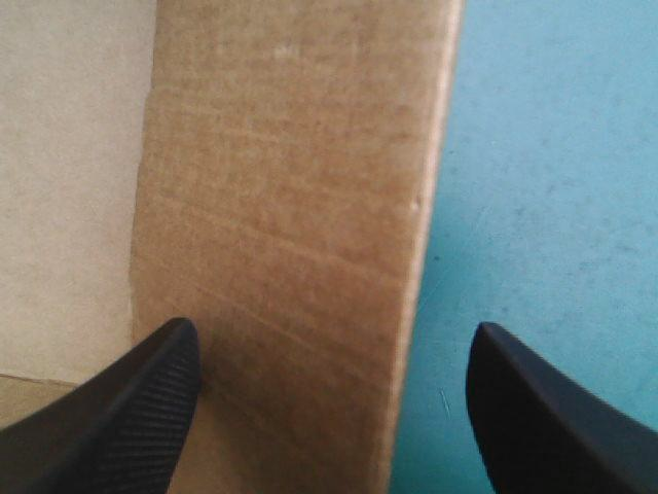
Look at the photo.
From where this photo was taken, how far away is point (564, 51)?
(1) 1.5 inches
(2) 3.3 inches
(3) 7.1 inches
3
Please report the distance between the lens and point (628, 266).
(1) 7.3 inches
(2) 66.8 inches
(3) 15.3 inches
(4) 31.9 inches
1
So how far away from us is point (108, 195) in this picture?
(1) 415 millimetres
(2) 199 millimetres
2
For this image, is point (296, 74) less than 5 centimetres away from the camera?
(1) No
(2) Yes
1
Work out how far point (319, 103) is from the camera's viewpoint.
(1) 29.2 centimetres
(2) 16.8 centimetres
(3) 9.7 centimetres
3
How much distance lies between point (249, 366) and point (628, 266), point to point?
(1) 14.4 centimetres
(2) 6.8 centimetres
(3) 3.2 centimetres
1
